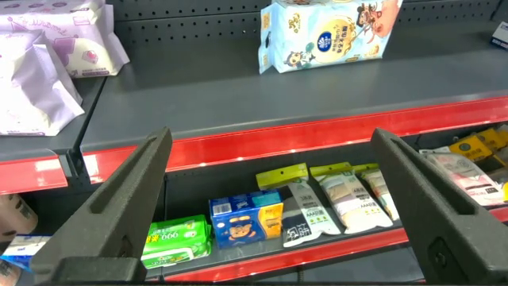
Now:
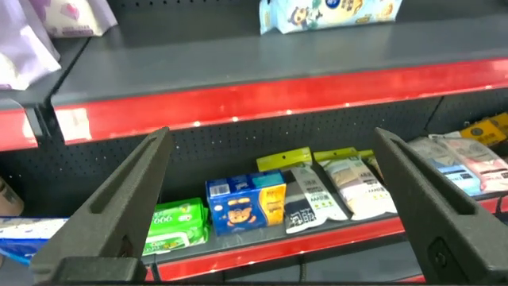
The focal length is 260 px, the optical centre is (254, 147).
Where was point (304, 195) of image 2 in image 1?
[300, 210]
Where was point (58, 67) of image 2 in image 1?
[81, 111]
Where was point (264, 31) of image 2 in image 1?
[263, 71]
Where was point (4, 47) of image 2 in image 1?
[39, 102]
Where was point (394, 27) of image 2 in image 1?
[382, 64]
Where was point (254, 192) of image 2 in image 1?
[254, 211]
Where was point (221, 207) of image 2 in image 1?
[223, 224]
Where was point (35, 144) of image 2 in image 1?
[65, 184]
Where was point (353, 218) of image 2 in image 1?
[346, 232]
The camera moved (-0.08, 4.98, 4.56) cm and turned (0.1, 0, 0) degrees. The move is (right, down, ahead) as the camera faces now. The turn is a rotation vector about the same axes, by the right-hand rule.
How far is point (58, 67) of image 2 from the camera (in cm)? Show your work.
Match in image 1: (81, 111)
Lens distortion: small
Without the rotation = (81, 111) rotated by (-0.1, 0, 0) degrees = (81, 111)
Parallax in y = 111 - 67 = 44 px
Pixels from centre = 111 - 147 = -36 px
Depth = (focal length * move down - pixels from centre * move ahead) / parallax = (260 * 4.98 - (-36) * 4.56) / 44 = (1294.8 - (-164.16)) / 44 = 1458.96 / 44 = 33.2 cm
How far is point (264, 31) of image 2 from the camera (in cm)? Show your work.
Match in image 1: (263, 71)
Lens distortion: small
Without the rotation = (263, 71) rotated by (-0.1, 0, 0) degrees = (263, 71)
Parallax in y = 71 - 31 = 40 px
Pixels from centre = 71 - 147 = -76 px
Depth = (focal length * move down - pixels from centre * move ahead) / parallax = (260 * 4.98 - (-76) * 4.56) / 40 = (1294.8 - (-346.56)) / 40 = 1641.36 / 40 = 41.0 cm
